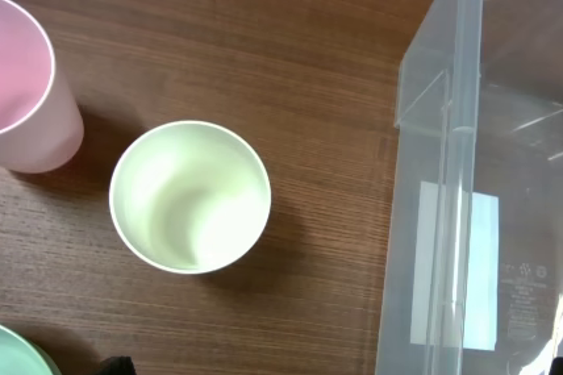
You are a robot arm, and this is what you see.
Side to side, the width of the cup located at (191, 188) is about 7.6 cm.
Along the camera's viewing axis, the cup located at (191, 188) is 28.7 cm out.
